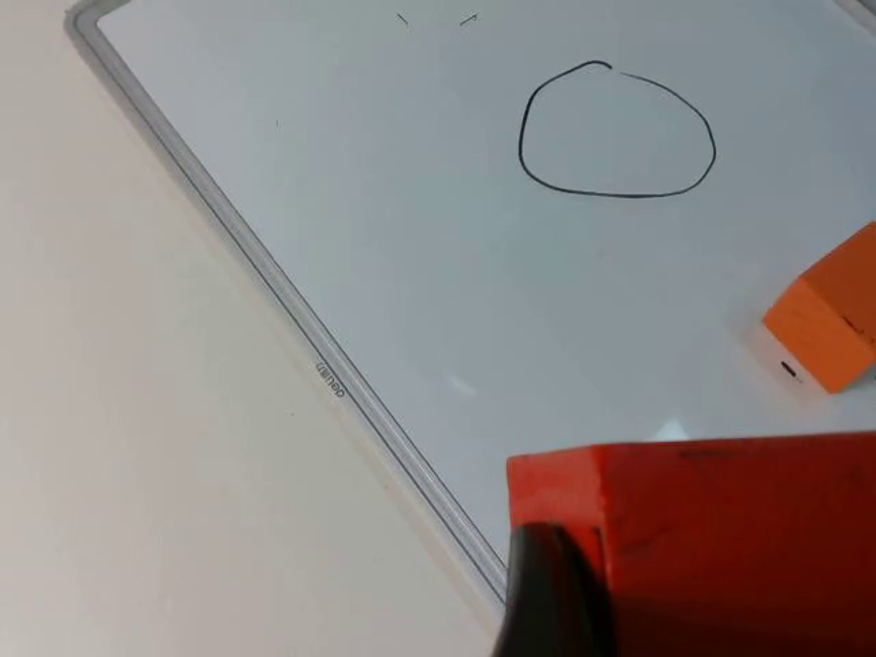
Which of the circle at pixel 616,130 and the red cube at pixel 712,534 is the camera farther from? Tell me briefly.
The circle, it's more distant.
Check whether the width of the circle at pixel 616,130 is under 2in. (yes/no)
No
